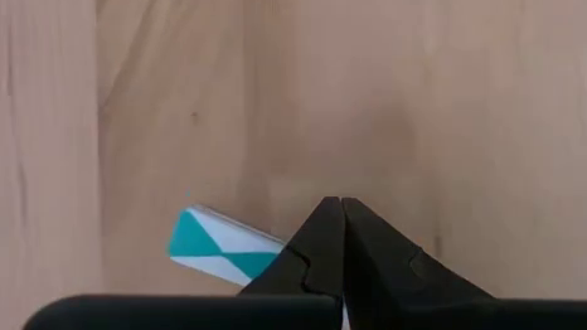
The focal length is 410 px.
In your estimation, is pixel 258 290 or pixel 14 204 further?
pixel 14 204

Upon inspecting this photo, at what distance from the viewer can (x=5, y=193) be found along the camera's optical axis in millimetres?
128

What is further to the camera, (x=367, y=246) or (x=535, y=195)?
(x=535, y=195)

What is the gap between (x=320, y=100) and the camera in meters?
0.11

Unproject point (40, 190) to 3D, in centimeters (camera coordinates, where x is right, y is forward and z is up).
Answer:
(-7.5, 12.6, -0.8)

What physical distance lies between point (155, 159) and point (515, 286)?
0.335 feet

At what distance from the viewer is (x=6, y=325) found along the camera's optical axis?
0.13 meters

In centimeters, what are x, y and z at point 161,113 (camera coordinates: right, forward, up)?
(-3.7, 11.8, 1.5)

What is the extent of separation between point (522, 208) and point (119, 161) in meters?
0.11

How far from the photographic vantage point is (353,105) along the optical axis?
109mm

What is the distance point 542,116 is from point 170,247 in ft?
0.34

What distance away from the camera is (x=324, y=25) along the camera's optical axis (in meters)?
0.11

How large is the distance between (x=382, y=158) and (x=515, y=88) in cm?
3.8

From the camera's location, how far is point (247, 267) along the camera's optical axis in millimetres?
113

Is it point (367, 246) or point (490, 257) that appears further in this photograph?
point (490, 257)

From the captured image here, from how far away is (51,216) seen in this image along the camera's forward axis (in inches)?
4.93

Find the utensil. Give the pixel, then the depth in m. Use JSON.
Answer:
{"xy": [223, 244], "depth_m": 0.114}

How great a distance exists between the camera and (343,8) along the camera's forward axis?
0.356ft
